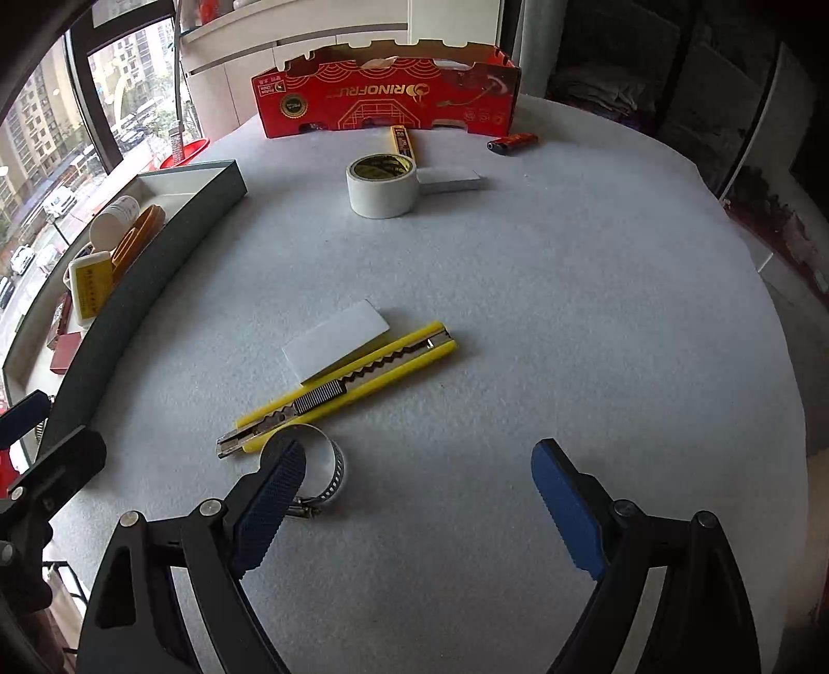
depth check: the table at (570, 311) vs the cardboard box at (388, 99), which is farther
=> My answer is the cardboard box.
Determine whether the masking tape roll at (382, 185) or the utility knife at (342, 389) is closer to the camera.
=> The utility knife, by the look of it.
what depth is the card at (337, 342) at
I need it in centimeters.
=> About 15 cm from the camera.
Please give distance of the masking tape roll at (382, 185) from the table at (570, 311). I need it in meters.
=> ~0.14 m
